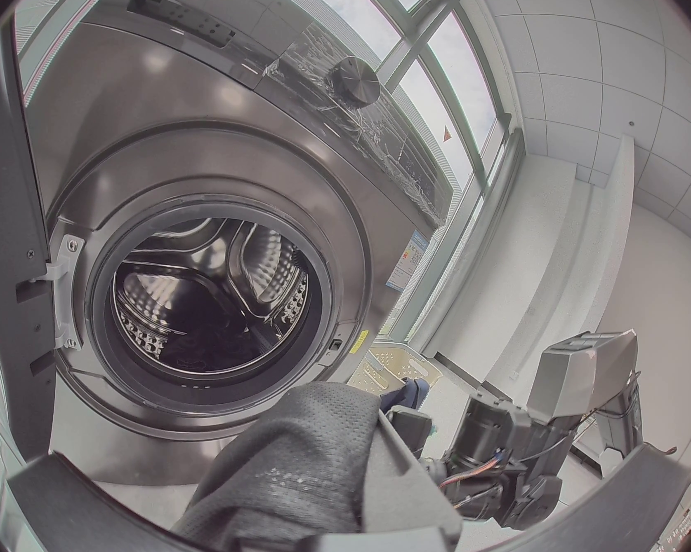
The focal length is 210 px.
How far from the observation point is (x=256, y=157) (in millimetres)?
188

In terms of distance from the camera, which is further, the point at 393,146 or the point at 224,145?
the point at 393,146

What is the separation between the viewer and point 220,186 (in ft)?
0.594

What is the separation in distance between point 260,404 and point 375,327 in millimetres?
257

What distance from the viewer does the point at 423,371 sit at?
89.4 centimetres

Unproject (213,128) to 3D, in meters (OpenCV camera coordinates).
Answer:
(-0.117, -0.133, 0.150)

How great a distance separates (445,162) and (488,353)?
1929 millimetres

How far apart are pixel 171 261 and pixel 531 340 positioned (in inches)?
114.09

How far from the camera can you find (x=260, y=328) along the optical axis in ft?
1.823

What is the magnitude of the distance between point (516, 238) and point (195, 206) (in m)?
2.740

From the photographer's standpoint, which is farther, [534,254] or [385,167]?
[534,254]

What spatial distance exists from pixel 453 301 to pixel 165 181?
2.324 m

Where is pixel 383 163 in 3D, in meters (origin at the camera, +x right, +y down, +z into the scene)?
(0.050, -0.147, 0.259)

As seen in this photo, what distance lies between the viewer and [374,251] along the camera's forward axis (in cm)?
32.5

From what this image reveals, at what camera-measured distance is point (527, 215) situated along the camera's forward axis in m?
1.933

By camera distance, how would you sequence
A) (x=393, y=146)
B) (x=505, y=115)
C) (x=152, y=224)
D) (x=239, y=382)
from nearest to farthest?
(x=152, y=224), (x=393, y=146), (x=239, y=382), (x=505, y=115)

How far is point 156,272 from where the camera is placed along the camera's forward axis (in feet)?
1.265

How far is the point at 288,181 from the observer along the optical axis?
0.718ft

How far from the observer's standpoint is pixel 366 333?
0.398 meters

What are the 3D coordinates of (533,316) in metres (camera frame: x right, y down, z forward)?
(2.048, 0.422, 1.852)

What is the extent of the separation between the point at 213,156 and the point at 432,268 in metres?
2.076

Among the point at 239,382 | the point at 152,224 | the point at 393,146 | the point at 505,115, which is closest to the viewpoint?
the point at 152,224

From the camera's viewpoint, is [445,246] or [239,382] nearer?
[239,382]
